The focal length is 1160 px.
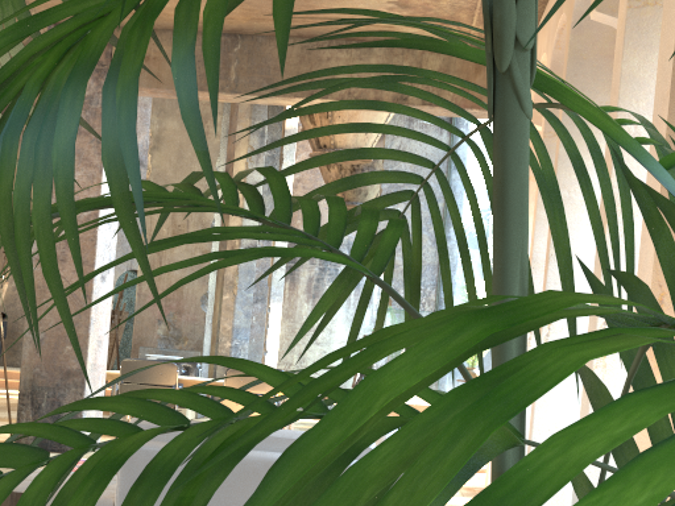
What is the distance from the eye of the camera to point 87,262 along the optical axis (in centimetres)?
1042

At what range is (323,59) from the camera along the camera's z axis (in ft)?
34.4

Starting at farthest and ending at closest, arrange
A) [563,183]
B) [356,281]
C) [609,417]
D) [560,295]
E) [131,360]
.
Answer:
[131,360], [563,183], [356,281], [560,295], [609,417]

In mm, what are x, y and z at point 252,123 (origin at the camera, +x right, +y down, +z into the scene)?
(-1207, -1806, 16656)

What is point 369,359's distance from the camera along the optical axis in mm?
426

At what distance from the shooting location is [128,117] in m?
0.62

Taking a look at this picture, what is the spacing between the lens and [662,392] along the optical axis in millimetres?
364

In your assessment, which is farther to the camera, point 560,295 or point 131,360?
point 131,360

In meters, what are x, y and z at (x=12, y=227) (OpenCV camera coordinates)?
(-0.18, -0.01, 0.65)

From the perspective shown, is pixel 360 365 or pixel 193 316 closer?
pixel 360 365

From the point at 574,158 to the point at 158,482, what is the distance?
66cm

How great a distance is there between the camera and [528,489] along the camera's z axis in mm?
321

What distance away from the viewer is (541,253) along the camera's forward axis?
8346 millimetres

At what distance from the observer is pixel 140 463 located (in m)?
4.87

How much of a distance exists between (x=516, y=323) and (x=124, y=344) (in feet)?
81.4

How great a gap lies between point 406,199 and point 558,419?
6.25 m

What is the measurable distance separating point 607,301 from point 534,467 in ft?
0.36

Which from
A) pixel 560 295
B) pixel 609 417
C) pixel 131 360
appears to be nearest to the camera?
pixel 609 417

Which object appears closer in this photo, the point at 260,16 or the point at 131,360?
the point at 260,16

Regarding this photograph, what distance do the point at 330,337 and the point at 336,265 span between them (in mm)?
1483

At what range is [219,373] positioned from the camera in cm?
1646

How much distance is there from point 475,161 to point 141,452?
138 ft

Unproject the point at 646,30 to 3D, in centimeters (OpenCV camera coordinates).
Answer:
(139, -98, 546)
